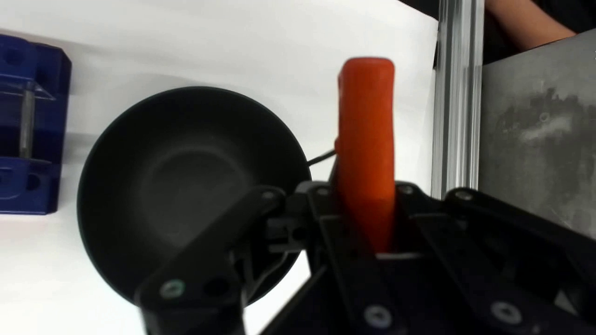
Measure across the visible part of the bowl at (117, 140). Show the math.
True span ~ 16.1 cm
Edge pixels: (81, 239), (268, 110)
Span in the image = sqrt((268 - 81)**2 + (239 - 110)**2) = 227 px
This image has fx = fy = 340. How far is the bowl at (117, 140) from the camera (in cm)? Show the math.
Distance = focal length * true span / span in the image = 340 * 16.1 / 227 = 24.1 cm
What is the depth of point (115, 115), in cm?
29.0
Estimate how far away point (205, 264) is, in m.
0.088
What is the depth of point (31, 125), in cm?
25.4
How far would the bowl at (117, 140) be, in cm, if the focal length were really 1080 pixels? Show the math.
Distance = focal length * true span / span in the image = 1080 * 16.1 / 227 = 76.6 cm
